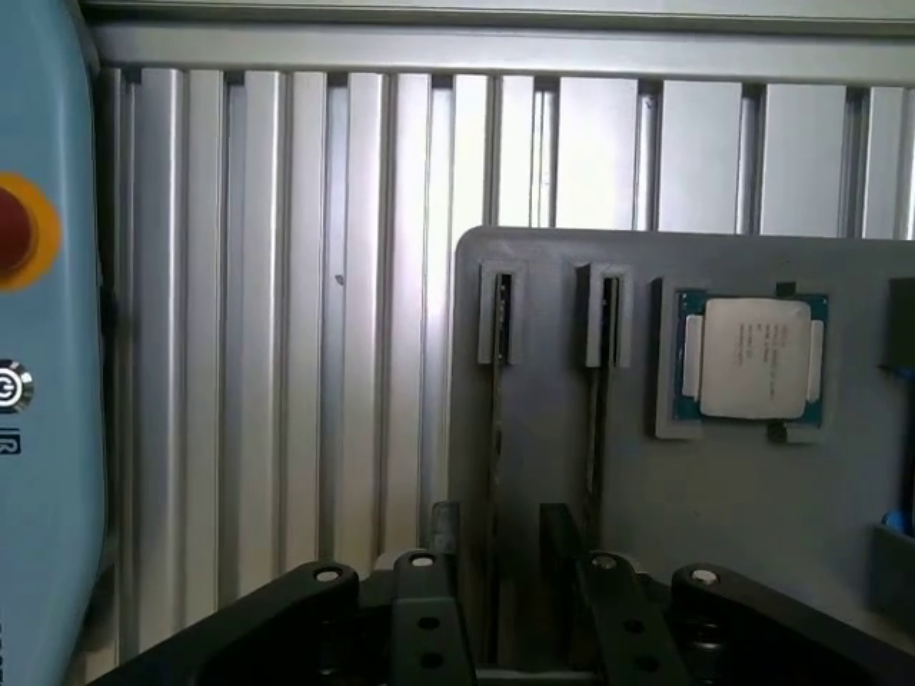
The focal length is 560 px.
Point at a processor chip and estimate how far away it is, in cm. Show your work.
Location: (754, 378)
Edges: (753, 419), (757, 299)
Span in the image = sqrt((757 - 753)**2 + (419 - 299)**2) = 120 px
Physical span ~ 4.2 cm
Distance = focal length * physical span / span in the image = 560 * 4.2 / 120 = 19.6 cm
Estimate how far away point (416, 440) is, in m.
0.222
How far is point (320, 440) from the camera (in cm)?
22.4
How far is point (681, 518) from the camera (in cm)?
21.2
